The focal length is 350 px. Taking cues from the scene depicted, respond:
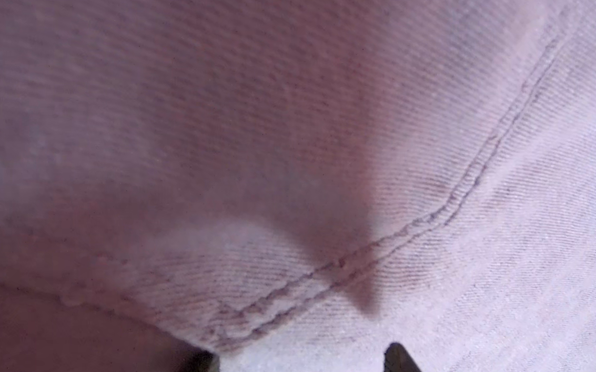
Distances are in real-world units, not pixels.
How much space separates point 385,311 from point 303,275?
40mm

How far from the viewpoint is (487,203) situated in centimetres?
11.1

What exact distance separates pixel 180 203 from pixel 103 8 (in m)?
0.033

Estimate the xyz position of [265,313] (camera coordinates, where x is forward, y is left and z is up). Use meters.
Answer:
(0.094, 0.008, -0.030)

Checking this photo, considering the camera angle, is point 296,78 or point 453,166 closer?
point 296,78

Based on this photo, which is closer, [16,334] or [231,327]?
[16,334]

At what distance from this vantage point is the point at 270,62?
6.5cm

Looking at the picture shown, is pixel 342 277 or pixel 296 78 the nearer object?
pixel 296 78

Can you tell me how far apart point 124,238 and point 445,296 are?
108 millimetres

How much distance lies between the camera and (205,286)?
0.081m

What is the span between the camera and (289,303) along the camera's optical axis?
0.097m

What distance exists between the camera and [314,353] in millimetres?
112

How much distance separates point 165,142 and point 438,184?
0.244ft

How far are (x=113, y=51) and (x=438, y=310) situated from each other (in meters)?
0.126

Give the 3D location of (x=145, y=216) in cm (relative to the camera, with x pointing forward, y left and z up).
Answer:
(6.6, 2.8, -0.5)

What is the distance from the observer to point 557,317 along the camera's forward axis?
7.37 inches

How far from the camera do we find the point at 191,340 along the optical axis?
86 millimetres

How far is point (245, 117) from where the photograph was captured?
0.222 ft

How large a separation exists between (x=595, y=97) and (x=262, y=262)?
111mm

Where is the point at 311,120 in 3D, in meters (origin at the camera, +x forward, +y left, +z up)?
(0.075, -0.003, 0.013)

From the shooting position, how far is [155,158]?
63 millimetres
